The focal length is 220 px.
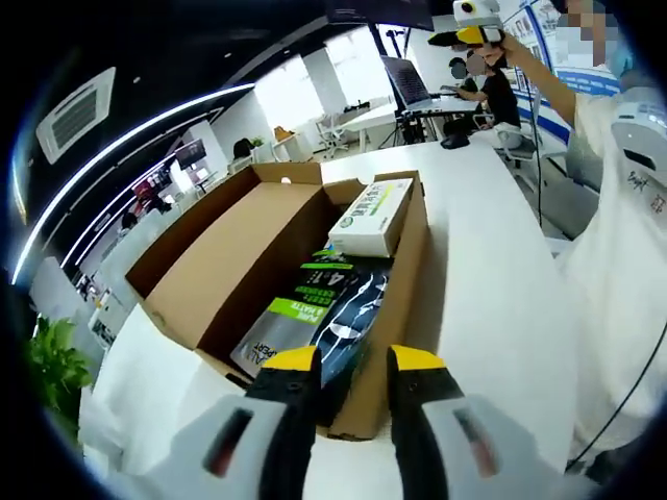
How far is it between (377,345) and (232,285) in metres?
0.160

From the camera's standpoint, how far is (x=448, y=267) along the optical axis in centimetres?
25.0

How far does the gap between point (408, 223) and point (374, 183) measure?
0.362 feet

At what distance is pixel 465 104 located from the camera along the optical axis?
632mm

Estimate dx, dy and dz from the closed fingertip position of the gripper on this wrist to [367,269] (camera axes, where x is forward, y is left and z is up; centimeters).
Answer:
(7.6, -1.9, 3.5)

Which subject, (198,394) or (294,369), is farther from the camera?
(198,394)

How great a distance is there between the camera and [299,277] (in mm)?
231

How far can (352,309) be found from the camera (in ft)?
0.552

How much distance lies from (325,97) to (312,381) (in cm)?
519.8

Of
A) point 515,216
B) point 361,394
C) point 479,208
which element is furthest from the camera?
point 479,208

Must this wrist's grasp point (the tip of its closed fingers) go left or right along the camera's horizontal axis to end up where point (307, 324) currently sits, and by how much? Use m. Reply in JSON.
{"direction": "left", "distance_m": 0.032}

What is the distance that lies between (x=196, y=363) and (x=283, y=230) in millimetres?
263

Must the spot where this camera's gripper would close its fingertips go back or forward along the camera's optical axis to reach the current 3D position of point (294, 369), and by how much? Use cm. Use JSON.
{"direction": "back", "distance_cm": 3.7}

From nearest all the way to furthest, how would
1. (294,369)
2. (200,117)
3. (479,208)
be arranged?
(294,369), (479,208), (200,117)

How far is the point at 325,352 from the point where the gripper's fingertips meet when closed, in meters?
0.032

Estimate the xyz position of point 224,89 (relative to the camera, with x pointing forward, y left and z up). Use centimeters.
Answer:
(314.2, 270.3, 353.6)

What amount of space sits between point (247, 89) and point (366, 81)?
9.569 ft

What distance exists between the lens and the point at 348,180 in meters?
0.317

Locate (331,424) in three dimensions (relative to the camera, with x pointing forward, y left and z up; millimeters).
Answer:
(84, 9, -85)

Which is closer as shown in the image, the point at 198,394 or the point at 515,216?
the point at 198,394

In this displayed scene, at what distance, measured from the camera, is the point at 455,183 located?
391 mm

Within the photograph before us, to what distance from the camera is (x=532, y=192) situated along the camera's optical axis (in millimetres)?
1239

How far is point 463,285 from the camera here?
0.729ft

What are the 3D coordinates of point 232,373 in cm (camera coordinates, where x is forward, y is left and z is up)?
(13.0, 8.8, -9.1)

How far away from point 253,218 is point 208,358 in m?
0.206

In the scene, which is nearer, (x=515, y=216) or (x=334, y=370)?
(x=334, y=370)

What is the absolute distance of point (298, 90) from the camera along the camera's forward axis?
3.893 m
